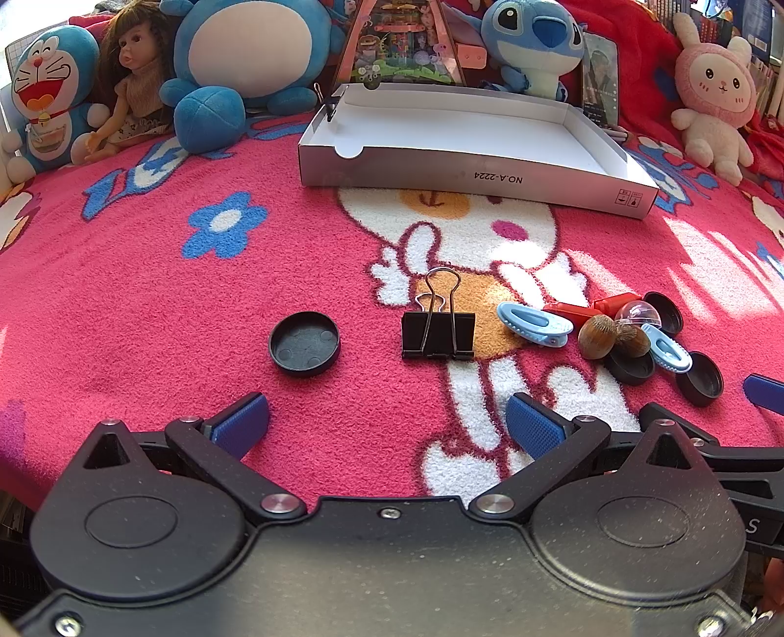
### Which way would a fan aimed from the black binder clip @ <437, 336> at the lone black cap @ <304, 343> push the air, left or right as seen by the camera?
A: right B: left
B

### If the doll @ <135, 74> and the lone black cap @ <304, 343> were both pushed leftward across the camera's view, which of the doll @ <135, 74> or the lone black cap @ <304, 343> would be in the lead?
A: the doll B: the lone black cap
A

### Would sliding the black binder clip @ <437, 336> rightward in the image start closing the horizontal gap to the doll @ <135, 74>?
A: no B: yes
A

